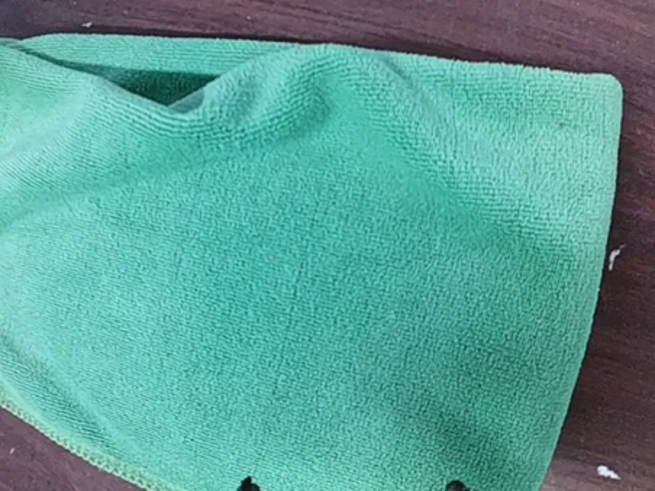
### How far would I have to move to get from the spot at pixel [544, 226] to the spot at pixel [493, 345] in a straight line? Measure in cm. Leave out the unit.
3.5

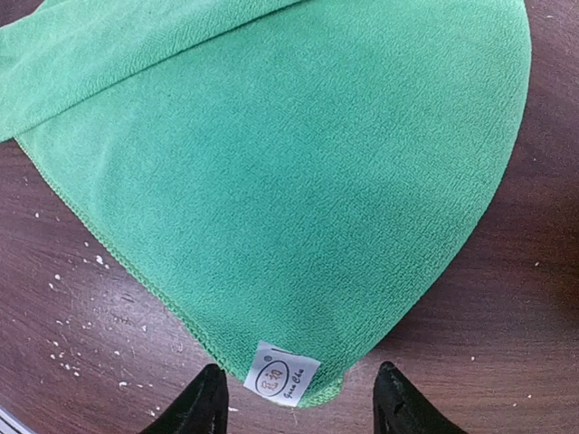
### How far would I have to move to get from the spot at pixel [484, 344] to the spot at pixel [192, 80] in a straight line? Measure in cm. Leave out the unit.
20.1

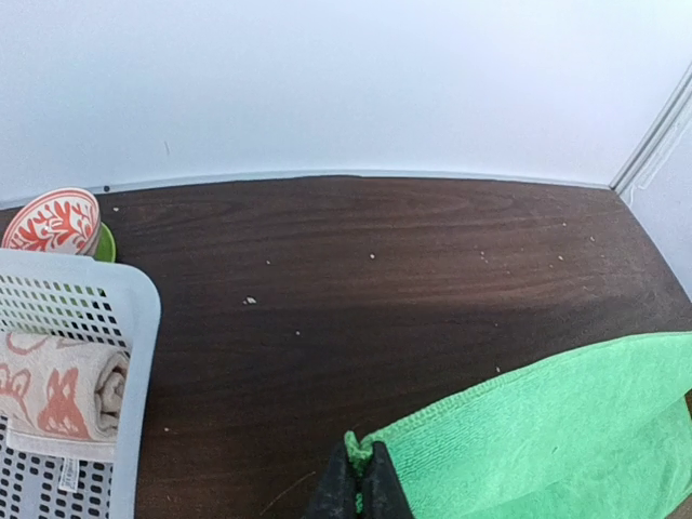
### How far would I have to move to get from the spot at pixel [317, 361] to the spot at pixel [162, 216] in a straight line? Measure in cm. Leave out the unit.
24.2

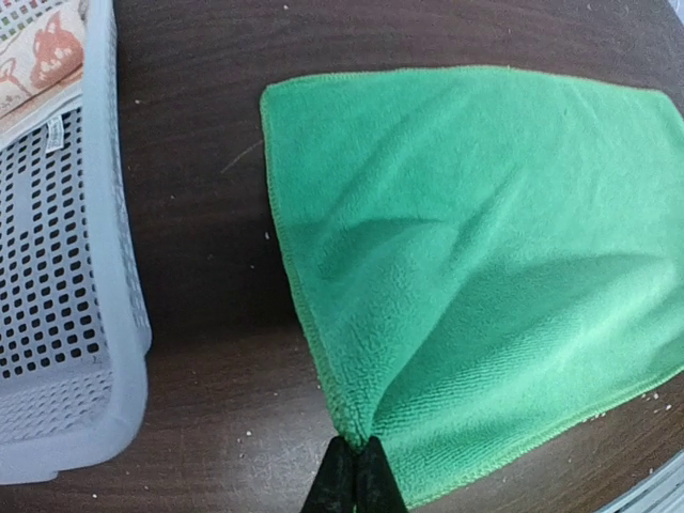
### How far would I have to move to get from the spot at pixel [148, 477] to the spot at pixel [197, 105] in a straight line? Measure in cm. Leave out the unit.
26.4

